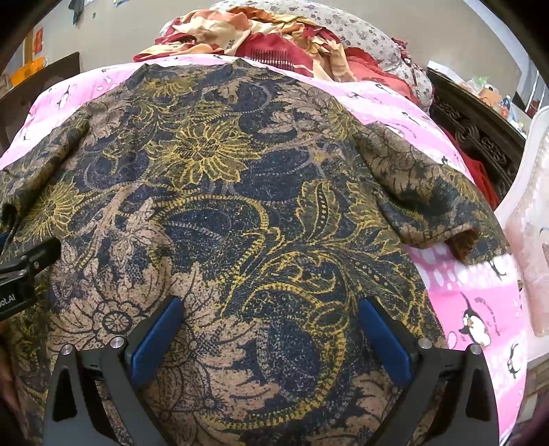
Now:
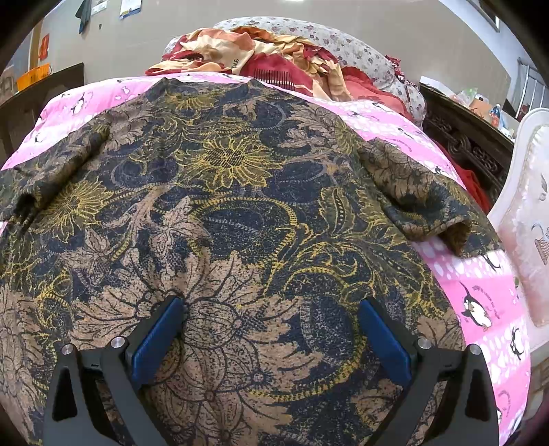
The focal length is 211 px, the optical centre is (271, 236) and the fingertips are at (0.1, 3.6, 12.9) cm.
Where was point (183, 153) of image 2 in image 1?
[155, 145]
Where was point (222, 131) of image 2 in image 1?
[197, 118]
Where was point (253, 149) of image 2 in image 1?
[229, 136]
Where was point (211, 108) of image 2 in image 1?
[189, 92]
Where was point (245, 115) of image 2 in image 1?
[225, 98]
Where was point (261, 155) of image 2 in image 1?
[238, 143]
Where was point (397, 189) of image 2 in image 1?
[396, 182]
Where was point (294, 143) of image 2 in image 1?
[278, 128]
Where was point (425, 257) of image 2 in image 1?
[424, 264]
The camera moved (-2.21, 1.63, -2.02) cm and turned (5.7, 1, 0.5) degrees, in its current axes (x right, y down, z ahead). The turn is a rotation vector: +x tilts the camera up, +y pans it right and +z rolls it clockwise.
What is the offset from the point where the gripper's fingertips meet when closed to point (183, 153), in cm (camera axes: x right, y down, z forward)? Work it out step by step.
Match in image 1: (155, 145)
Lens distortion: too large to triangulate
Depth by eye ≈ 18.5 cm
Right of the camera ≈ -8.7 cm
Down from the camera ≈ -8.2 cm
From the fingertips = (right, down, depth) - fingertips = (-8.7, -8.2, 18.5) - (0.1, 3.6, 12.9) = (-8.8, -11.8, 5.6) cm
Between the fingers? no
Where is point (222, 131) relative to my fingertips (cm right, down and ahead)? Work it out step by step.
Match in image 1: (197, 118)
Lens distortion: too large to triangulate
Depth by eye ≈ 20.0 cm
Right of the camera ≈ -5.1 cm
Down from the camera ≈ -11.1 cm
From the fingertips = (right, down, depth) - fingertips = (-5.1, -11.1, 20.0) - (0.1, 3.6, 12.9) = (-5.2, -14.7, 7.1) cm
Between the fingers? no
